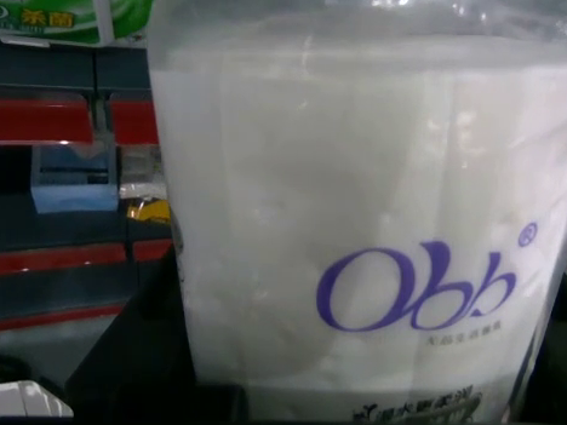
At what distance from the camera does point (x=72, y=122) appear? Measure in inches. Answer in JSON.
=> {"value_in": 12.8}
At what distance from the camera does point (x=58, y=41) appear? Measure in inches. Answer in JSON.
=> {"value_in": 12.0}
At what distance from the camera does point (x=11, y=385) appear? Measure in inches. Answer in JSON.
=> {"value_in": 32.2}
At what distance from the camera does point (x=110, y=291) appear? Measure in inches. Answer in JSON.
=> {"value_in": 40.1}
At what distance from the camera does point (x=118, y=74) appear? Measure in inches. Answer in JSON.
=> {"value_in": 12.8}
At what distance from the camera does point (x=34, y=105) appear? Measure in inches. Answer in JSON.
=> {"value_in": 12.1}
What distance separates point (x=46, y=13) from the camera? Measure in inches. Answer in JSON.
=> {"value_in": 10.9}
